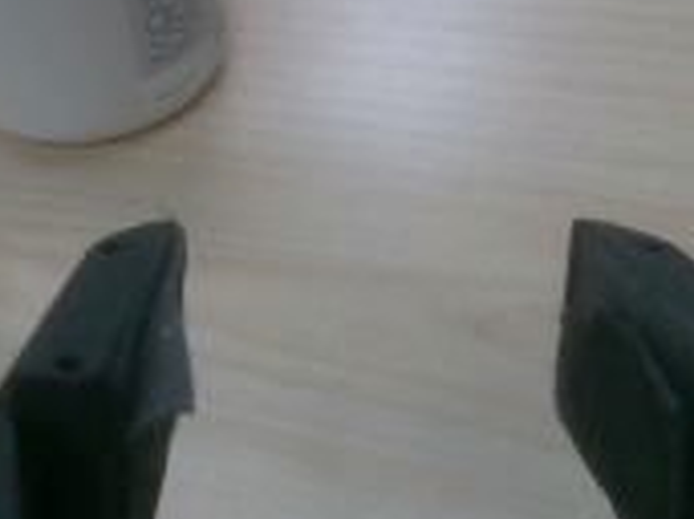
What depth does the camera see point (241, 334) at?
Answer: About 16.9 cm.
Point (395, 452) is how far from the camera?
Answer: Depth: 15.3 cm.
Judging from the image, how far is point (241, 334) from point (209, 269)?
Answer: ~1.8 cm
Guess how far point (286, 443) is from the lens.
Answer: About 15.4 cm.
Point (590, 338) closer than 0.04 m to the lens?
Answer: No.
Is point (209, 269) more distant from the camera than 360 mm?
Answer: No.
